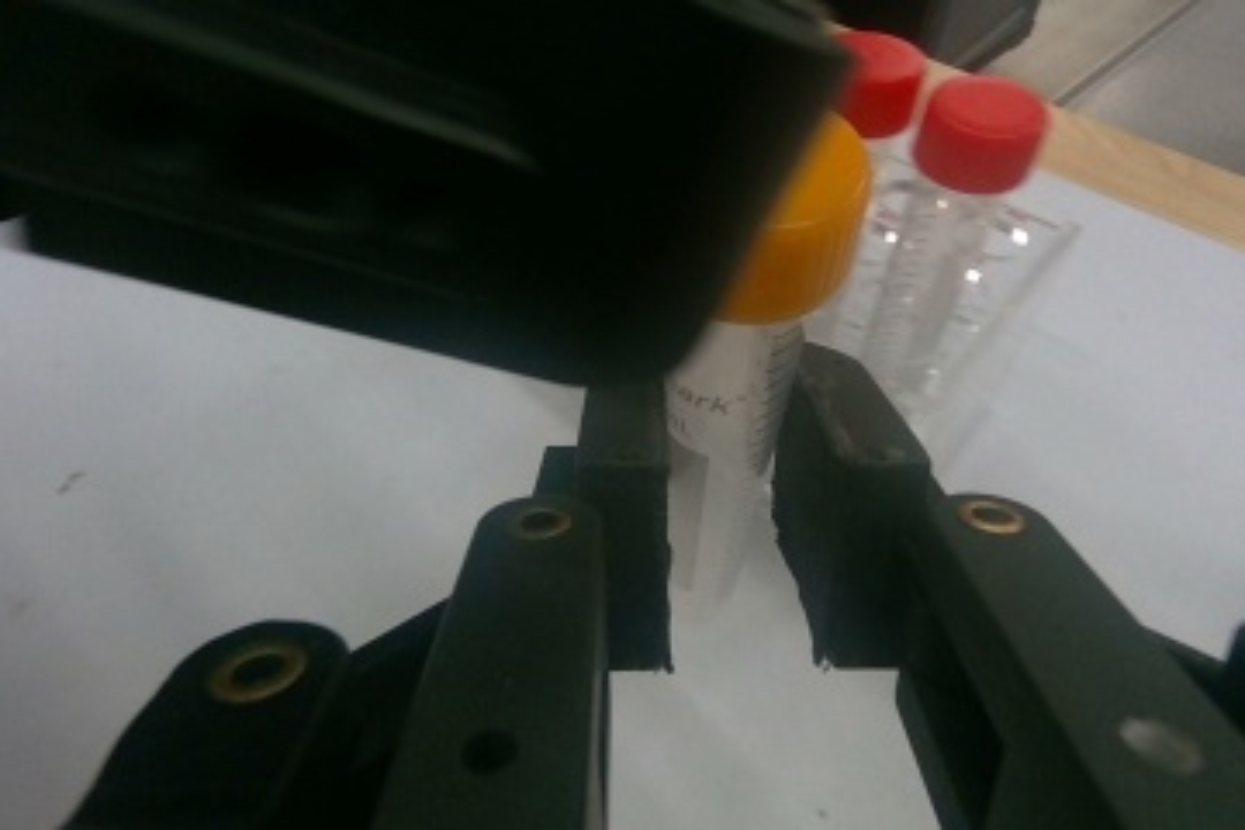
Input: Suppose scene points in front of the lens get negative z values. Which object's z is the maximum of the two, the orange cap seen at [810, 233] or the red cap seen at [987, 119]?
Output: the orange cap
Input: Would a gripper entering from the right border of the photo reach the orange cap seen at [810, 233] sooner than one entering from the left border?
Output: yes
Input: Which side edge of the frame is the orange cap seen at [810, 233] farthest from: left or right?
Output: left
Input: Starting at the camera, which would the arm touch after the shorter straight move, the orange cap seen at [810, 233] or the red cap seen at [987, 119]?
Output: the orange cap
